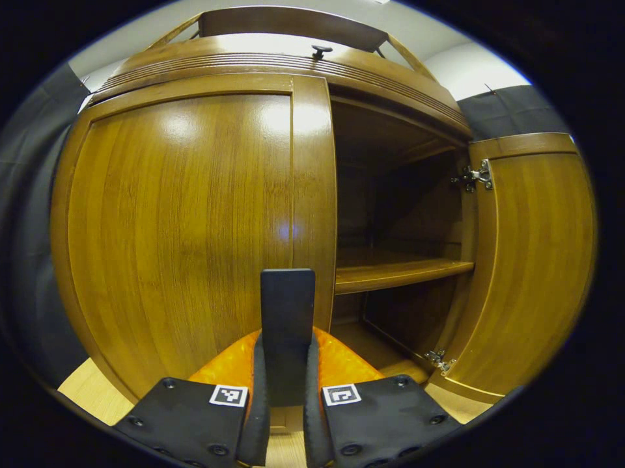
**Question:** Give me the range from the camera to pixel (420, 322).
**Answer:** around 37.4cm

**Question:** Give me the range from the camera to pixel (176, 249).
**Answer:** around 13.9cm

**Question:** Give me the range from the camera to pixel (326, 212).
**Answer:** around 16.2cm

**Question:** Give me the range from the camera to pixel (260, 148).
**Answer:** around 15.2cm

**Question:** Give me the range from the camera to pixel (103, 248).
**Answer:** around 11.6cm

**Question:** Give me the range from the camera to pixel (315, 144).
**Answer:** around 15.9cm

